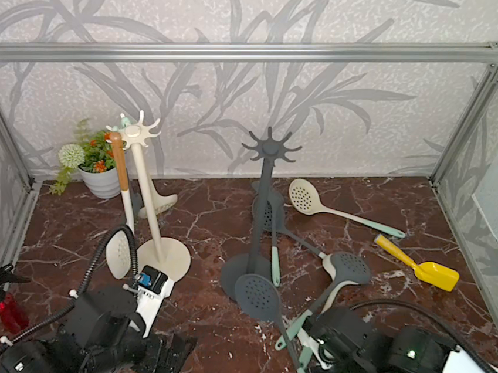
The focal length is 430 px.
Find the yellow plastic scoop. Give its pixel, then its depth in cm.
(434, 275), 101.3 cm
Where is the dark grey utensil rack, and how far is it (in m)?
(270, 148), 0.720 m
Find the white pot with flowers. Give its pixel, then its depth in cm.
(88, 156), 107.8 cm
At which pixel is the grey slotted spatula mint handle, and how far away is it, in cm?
(271, 202), 111.4 cm
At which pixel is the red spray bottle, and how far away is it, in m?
(6, 311), 0.883 m
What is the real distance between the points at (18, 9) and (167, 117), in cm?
40.2
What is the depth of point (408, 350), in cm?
52.7
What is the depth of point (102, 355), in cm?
53.5
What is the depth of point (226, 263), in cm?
104.9
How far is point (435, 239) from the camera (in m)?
1.10
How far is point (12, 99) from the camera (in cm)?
106.8
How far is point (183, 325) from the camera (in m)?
0.95
